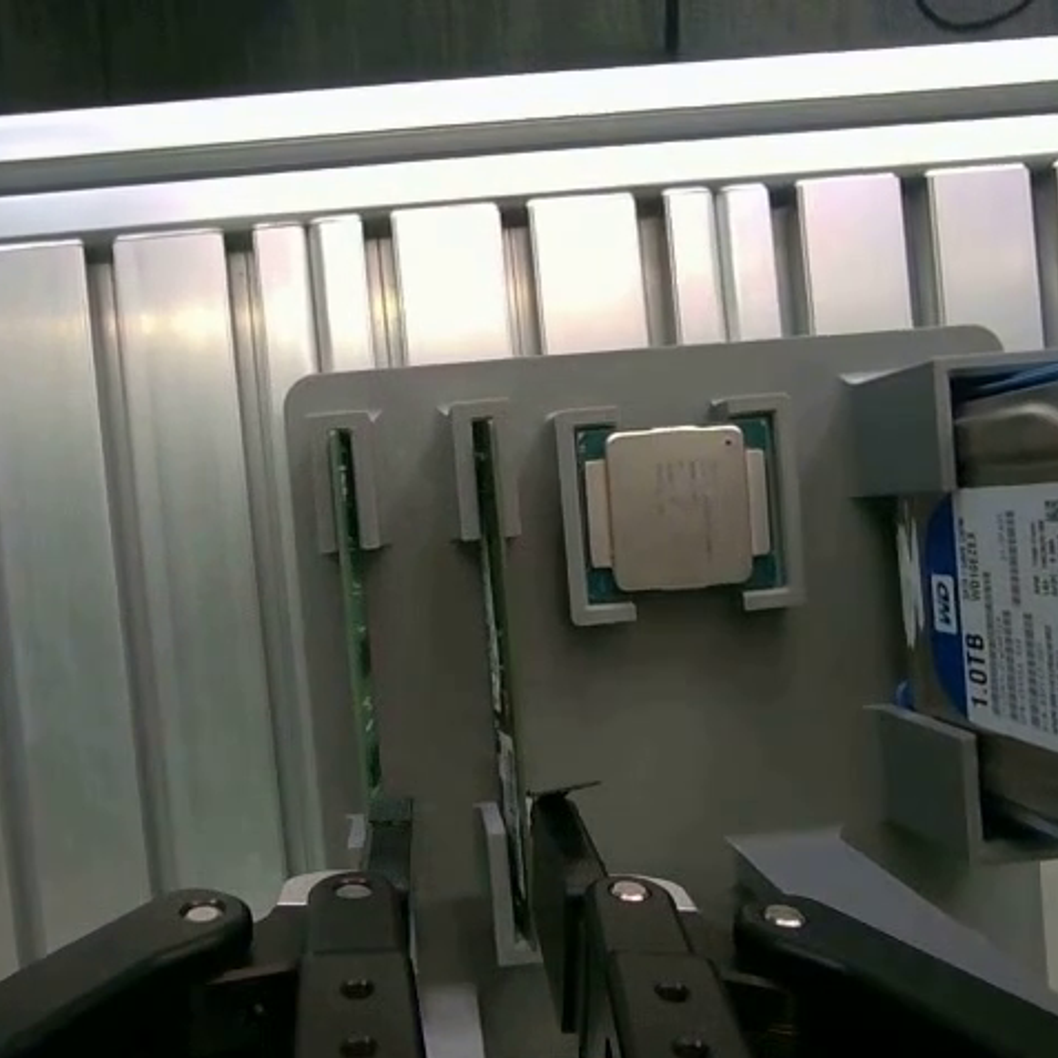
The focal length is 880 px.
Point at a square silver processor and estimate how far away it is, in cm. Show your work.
Pixel: (682, 500)
Edge pixels: (673, 429), (686, 588)
Size in the image = sqrt((686 - 673)^2 + (588 - 429)^2) = 160 px
Physical size: about 4.3 cm
Distance = focal length * physical size / size in the image = 880 * 4.3 / 160 = 23.6 cm
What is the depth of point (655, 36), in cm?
111.5
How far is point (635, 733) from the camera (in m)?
0.246
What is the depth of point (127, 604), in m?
0.250
